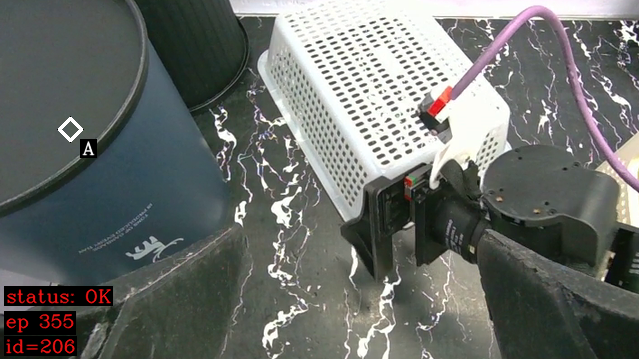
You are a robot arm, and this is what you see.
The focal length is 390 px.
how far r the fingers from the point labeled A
Approx. 22.3 centimeters.
